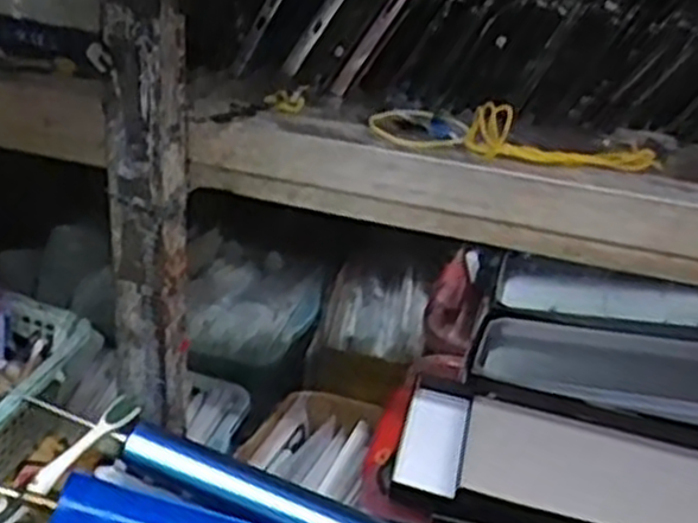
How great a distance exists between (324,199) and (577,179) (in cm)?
12.1

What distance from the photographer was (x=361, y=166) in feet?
1.412

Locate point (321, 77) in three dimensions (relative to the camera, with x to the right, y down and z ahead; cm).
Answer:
(-1.5, -9.9, 48.6)

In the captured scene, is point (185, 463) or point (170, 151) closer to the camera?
point (170, 151)

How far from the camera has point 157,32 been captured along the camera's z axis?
396 millimetres

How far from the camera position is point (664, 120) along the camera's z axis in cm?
45.1

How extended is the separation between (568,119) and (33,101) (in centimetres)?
27.3

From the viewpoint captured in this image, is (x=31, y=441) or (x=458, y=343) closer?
(x=31, y=441)

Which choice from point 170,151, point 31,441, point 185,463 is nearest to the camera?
point 170,151

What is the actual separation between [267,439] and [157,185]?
1.071 ft

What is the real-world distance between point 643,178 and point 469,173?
3.09 inches

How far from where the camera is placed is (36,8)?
1.573 feet

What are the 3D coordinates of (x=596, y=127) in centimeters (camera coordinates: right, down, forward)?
(12.4, -6.7, 45.3)

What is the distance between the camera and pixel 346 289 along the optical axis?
3.084 feet

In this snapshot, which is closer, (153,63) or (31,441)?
(153,63)

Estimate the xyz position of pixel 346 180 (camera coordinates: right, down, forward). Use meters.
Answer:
(-0.001, -0.039, 0.437)

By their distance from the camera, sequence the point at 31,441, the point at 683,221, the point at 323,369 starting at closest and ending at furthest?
the point at 683,221 → the point at 31,441 → the point at 323,369

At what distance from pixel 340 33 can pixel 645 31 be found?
151 millimetres

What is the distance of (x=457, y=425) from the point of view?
586mm

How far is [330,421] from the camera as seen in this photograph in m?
0.715

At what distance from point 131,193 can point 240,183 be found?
5.4cm

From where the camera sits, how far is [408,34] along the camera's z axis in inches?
18.71

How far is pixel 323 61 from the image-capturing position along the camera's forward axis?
0.481 m
